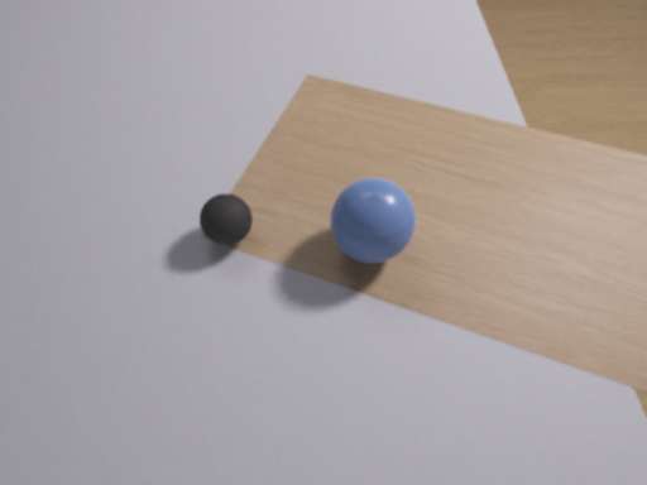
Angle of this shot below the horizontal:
57°
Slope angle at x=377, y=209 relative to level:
21°
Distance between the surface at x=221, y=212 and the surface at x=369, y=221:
11.6 cm
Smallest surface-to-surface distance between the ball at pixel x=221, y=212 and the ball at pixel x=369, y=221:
6.6 cm
